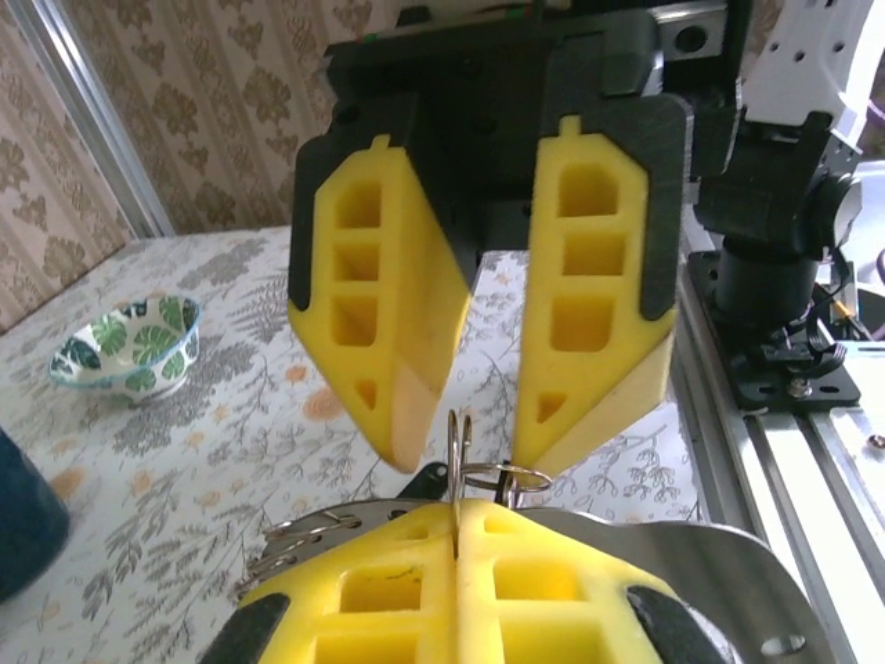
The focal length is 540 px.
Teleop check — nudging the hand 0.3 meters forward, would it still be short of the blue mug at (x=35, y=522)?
no
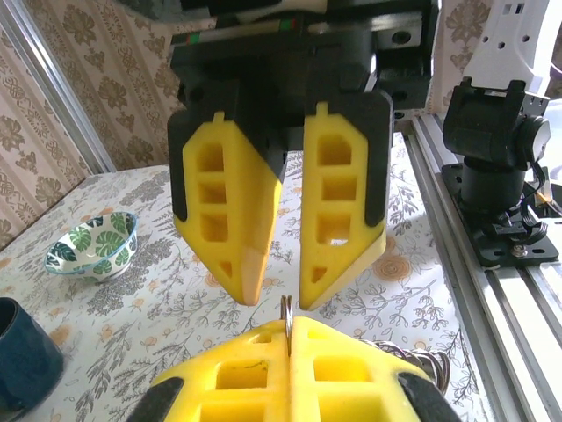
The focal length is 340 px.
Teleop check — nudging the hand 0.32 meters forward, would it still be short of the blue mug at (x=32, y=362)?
no
